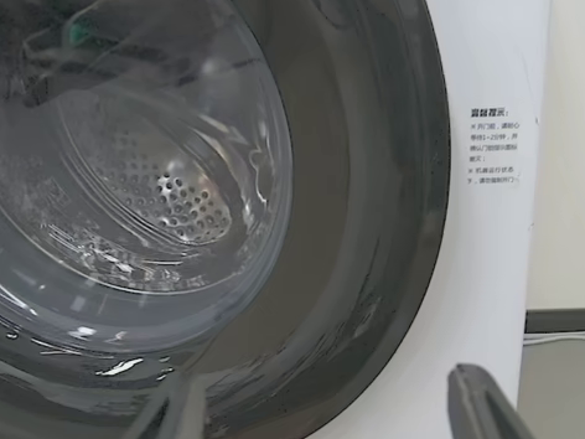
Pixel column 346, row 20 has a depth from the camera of 0.36 m.
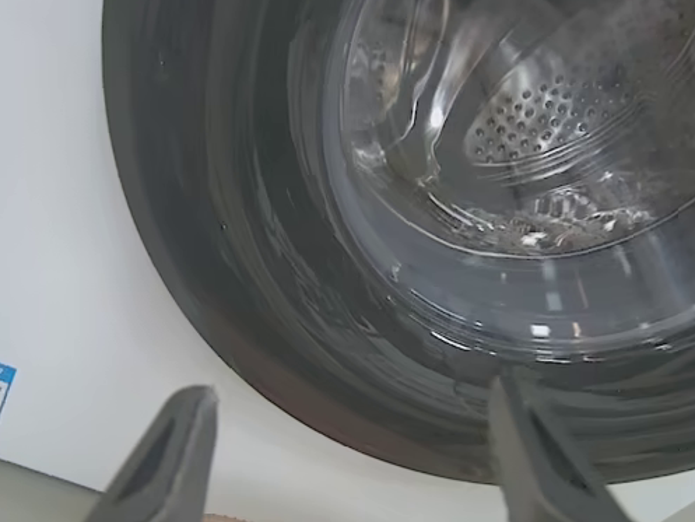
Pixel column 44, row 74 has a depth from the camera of 0.38 m.
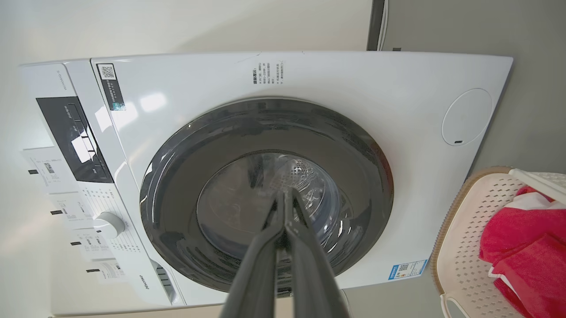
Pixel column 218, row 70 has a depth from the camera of 0.34 m.
